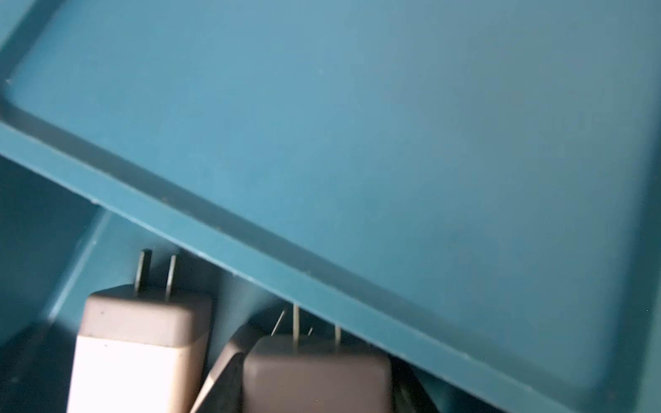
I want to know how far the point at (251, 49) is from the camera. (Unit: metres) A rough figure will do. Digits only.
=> 0.07
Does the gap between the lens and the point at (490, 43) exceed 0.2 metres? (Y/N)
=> N.
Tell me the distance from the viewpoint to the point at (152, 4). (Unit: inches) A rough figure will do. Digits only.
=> 3
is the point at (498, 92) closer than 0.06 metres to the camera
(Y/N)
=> N.
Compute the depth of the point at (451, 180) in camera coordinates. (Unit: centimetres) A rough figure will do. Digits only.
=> 7
